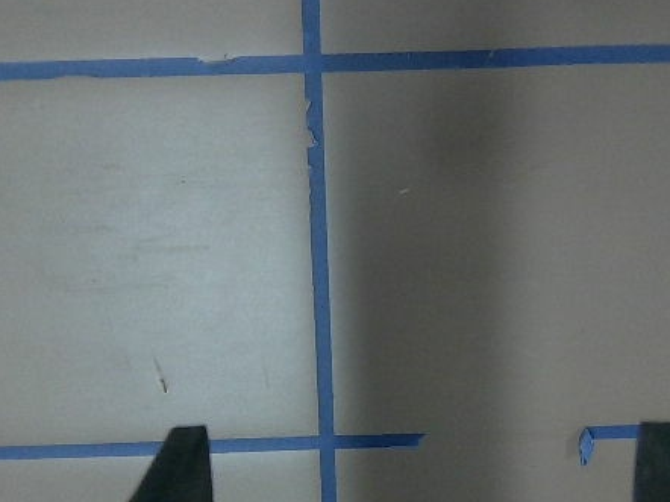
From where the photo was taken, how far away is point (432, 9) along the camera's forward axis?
1.288ft

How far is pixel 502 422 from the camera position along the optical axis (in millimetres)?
456

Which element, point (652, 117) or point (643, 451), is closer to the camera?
point (643, 451)

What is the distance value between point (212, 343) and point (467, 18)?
0.804 feet

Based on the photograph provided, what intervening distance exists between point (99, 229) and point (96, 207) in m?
0.014

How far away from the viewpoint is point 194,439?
0.444 ft

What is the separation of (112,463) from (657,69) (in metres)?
0.416

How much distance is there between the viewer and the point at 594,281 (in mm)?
430

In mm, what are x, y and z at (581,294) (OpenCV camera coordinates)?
(153, 27, 432)

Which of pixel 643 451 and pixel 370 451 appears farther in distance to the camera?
pixel 370 451

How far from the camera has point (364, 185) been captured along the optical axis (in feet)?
1.374

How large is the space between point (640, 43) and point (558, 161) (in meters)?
0.078

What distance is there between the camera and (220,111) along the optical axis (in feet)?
1.345

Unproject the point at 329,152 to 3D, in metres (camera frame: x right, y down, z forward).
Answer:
(-0.003, -0.057, 0.414)

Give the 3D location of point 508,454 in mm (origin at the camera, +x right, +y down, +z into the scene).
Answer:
(115, 135, 462)

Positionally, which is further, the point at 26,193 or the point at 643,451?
the point at 26,193

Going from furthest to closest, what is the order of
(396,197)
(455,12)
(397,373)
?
(397,373)
(396,197)
(455,12)

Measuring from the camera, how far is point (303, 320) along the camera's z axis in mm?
441

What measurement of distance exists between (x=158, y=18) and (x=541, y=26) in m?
0.212

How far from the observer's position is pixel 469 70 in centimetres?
40.0

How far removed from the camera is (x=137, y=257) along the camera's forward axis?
0.433 meters

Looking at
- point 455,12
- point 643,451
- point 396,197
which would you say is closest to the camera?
point 643,451

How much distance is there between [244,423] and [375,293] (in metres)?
0.122
